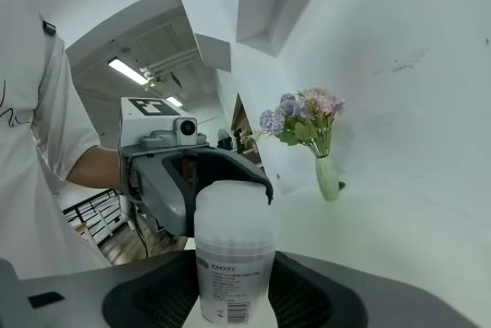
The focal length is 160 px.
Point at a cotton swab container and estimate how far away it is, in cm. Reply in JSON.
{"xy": [233, 257], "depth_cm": 7.3}
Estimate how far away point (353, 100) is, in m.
0.382
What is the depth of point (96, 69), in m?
2.182
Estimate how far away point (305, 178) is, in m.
0.838
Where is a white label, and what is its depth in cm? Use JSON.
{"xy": [225, 289], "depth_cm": 7.8}
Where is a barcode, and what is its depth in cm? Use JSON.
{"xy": [232, 312], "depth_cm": 8.3}
